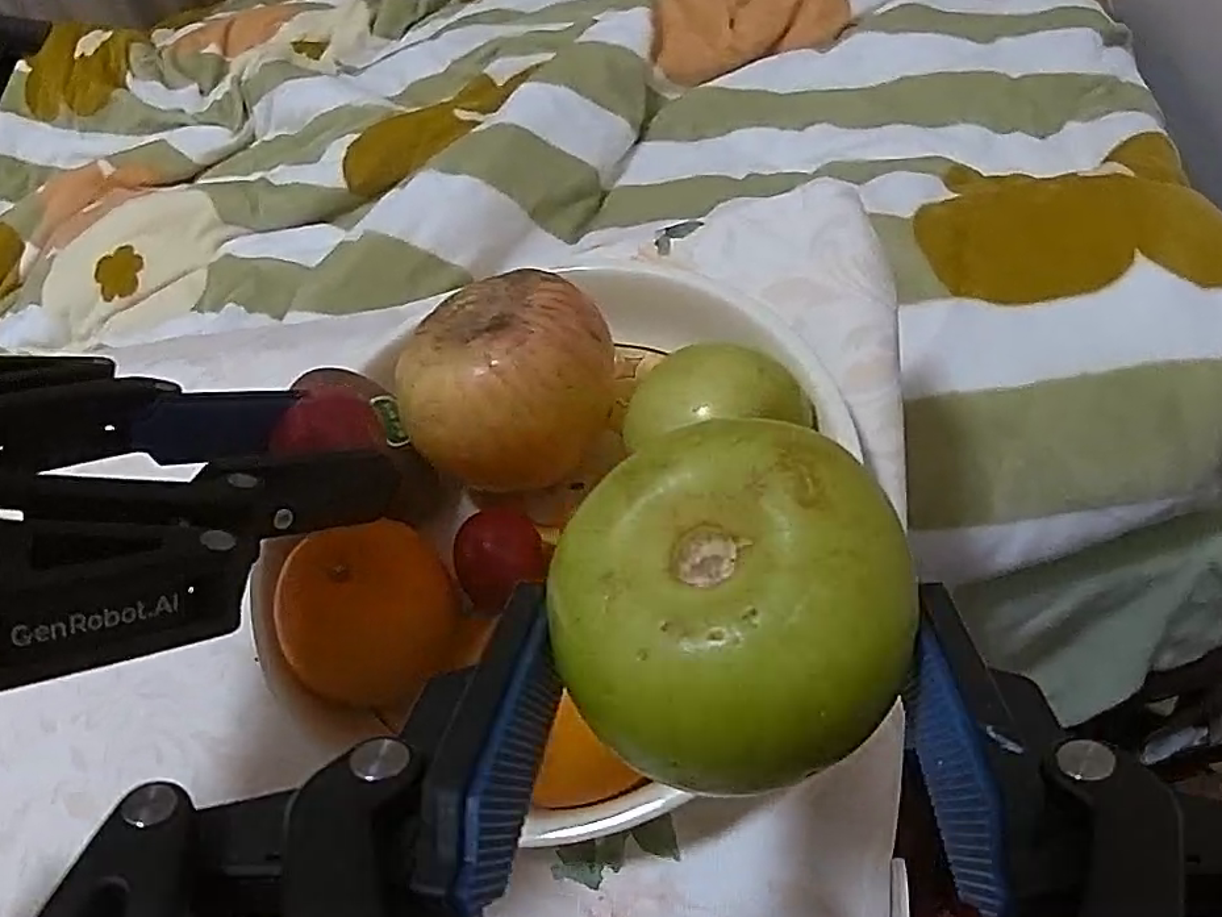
At a 2.8cm opening, is the large green fruit at (734,597) too wide for the gripper fingers?
Answer: Yes.
In terms of distance from the camera, is the large green fruit at (734,597) closer or farther than the plate at (660,307)?
Answer: closer
On screen, relative to the large green fruit at (734,597), is the plate at (660,307) up or down?
Answer: up
